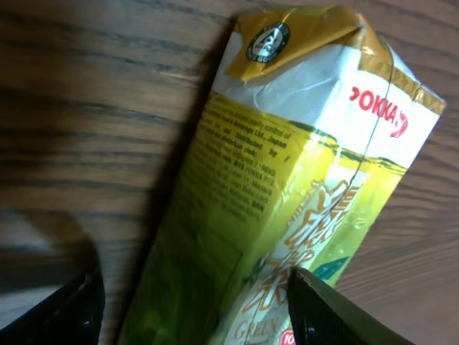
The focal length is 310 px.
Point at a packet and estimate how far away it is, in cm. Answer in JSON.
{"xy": [322, 113], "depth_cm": 6.5}
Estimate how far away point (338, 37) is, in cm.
6.4
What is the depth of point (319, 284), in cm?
8.0
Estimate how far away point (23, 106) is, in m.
0.074
